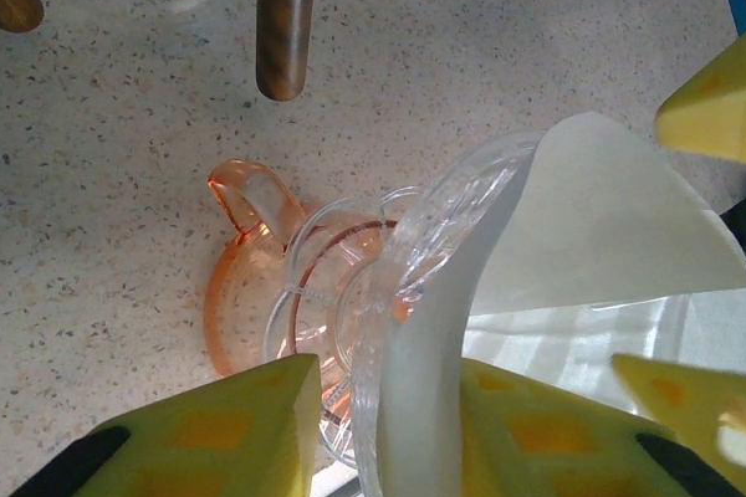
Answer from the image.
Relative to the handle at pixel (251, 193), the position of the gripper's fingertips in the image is lower.
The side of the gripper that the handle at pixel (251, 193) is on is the left.
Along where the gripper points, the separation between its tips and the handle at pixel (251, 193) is 0.09 metres.
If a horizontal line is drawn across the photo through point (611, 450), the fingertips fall above it.
